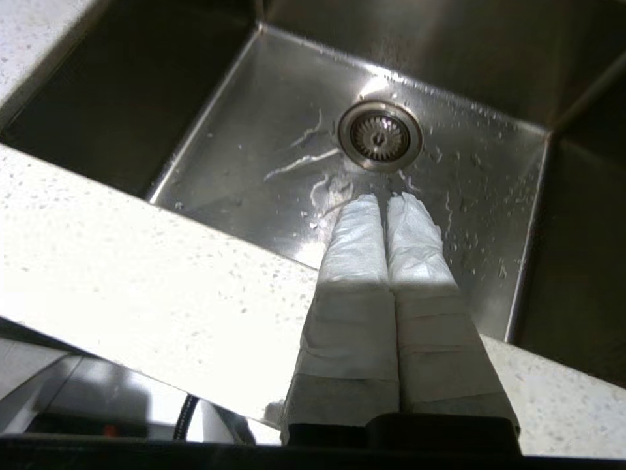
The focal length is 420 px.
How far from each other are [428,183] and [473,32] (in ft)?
0.651

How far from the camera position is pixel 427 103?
61.3 cm

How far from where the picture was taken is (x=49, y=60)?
0.345 meters

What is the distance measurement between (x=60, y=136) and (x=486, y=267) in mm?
477

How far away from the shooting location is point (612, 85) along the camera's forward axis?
48.1 centimetres

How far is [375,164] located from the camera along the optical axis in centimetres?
57.3

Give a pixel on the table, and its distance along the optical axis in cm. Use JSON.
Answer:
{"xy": [84, 262], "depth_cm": 27.3}

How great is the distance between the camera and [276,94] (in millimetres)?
612

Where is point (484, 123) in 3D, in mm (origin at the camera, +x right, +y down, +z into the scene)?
(252, -163, 599)

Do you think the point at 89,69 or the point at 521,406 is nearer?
the point at 521,406

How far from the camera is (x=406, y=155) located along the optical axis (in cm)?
57.9

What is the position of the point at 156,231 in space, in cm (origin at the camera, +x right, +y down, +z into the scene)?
(-10.2, -0.2, 28.3)

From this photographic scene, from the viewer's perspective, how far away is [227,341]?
0.258m

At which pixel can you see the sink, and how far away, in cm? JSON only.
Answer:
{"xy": [285, 188], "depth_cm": 55.7}

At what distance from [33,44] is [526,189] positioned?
0.563 metres

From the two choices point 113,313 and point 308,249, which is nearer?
point 113,313

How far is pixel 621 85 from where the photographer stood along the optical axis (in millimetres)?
463

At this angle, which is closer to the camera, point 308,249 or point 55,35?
point 55,35

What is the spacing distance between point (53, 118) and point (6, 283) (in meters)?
0.168
